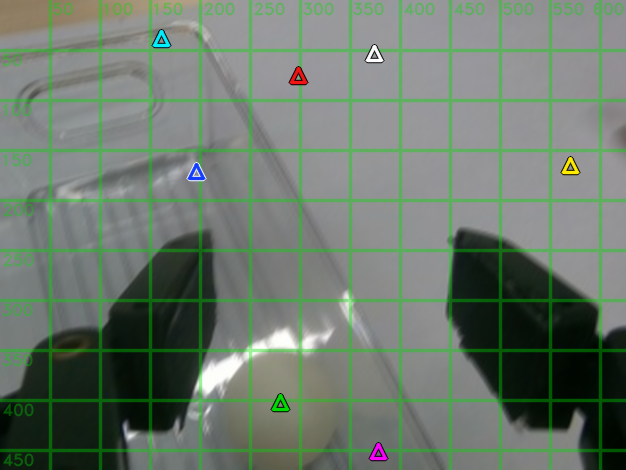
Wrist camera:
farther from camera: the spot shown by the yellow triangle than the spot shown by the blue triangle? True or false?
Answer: true
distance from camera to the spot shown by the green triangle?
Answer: roughly 160 millimeters
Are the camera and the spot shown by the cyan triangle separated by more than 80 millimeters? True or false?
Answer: true
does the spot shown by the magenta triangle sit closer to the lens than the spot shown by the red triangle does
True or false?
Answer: true
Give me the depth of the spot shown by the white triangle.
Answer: roughly 285 millimeters
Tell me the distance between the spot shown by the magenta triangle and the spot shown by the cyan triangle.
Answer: roughly 187 millimeters
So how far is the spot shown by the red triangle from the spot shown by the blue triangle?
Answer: roughly 95 millimeters
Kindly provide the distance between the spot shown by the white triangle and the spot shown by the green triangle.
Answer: roughly 229 millimeters
